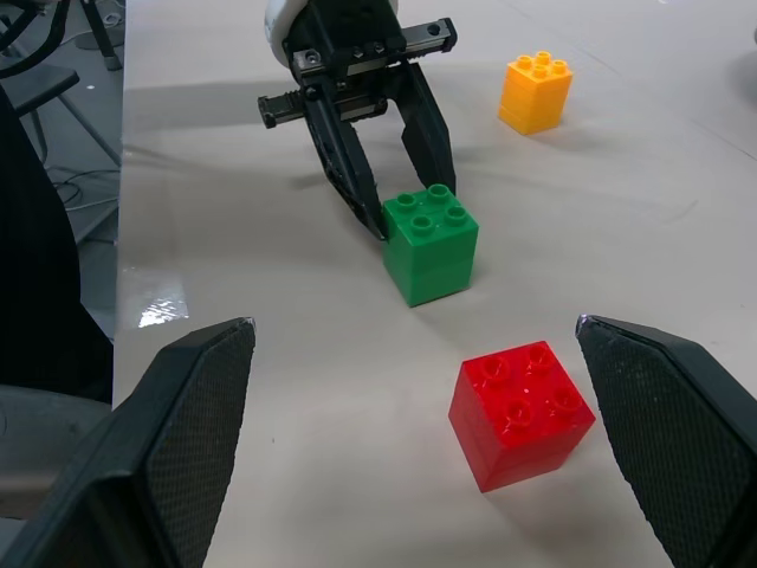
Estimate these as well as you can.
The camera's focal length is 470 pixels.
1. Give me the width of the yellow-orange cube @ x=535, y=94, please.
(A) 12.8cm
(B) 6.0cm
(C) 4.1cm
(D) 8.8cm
(C)
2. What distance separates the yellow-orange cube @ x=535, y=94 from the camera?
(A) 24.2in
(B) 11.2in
(B)
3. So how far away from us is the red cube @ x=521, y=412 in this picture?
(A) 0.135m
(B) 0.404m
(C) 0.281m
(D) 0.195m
(A)
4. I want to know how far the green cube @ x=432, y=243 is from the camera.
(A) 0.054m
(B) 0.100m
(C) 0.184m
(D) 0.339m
(C)
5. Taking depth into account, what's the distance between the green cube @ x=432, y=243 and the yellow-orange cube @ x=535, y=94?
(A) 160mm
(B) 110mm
(A)
